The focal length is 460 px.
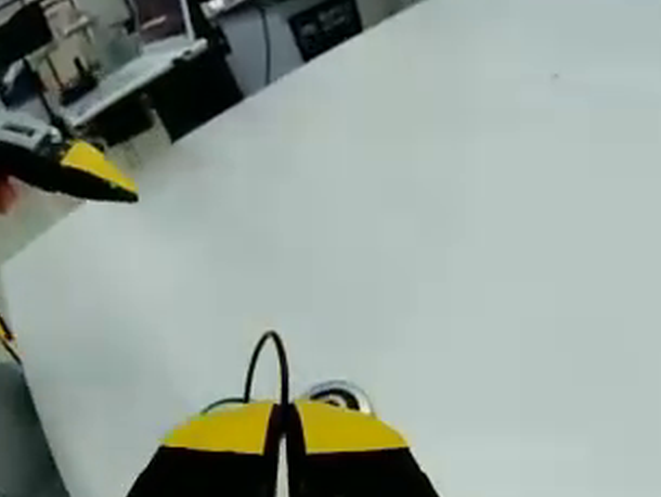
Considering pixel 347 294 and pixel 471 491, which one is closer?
pixel 471 491

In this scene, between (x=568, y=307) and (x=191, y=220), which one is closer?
(x=568, y=307)

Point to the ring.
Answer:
[269,372]

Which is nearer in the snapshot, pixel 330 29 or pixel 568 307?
pixel 568 307

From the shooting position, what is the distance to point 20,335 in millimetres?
366

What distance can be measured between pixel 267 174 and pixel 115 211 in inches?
8.13

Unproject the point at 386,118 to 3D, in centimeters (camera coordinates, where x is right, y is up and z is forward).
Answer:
(6.6, 14.7, 50.7)

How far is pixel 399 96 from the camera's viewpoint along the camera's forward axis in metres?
0.542

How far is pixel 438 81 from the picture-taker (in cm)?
54.6

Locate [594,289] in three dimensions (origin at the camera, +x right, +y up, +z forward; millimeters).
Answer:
(157, -30, 241)

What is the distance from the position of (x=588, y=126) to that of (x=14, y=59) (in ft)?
11.670

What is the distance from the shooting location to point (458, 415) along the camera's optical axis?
8.44 inches

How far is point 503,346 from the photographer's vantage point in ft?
0.776

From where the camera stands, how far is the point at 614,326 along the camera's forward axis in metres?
0.217

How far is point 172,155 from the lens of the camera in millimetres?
618

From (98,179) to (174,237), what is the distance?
22.3 cm

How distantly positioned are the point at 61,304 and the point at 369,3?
2.336 m

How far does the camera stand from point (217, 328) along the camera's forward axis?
0.314m
